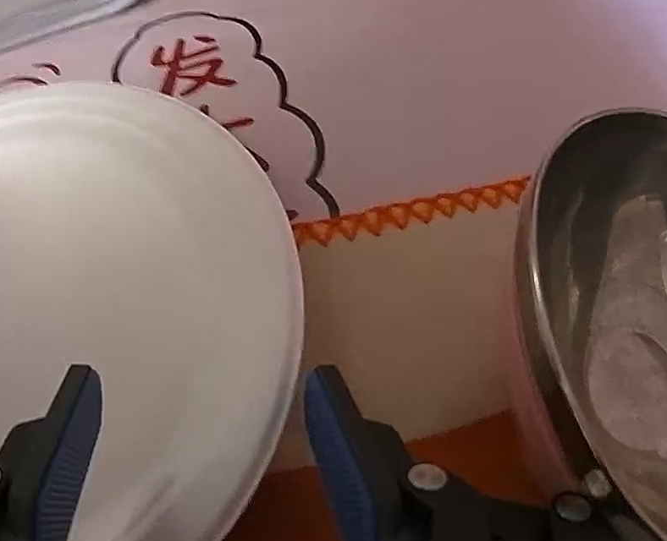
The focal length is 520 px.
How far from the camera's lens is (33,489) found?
2.57 inches

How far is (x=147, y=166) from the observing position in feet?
0.579

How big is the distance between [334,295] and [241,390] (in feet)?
0.155

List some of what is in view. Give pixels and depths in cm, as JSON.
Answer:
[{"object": "cloth-covered bench", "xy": [454, 66], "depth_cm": 23.4}]

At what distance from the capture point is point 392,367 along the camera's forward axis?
0.502 feet

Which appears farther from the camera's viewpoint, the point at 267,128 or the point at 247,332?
the point at 267,128

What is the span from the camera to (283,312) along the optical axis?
0.140m

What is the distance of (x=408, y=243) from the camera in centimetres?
17.7

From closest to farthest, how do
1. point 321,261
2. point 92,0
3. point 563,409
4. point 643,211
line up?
point 563,409, point 643,211, point 321,261, point 92,0

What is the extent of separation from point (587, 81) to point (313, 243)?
0.579 ft

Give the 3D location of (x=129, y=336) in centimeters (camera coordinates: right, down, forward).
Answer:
(-6.2, 2.1, 15.1)

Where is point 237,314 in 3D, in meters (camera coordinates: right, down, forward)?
(-0.028, 0.013, 0.147)

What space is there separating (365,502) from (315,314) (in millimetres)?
87

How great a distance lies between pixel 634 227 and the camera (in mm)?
121

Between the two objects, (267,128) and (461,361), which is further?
(267,128)

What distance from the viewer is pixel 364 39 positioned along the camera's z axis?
0.801 feet

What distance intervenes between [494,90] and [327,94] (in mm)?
80

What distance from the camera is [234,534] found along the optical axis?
0.124 m
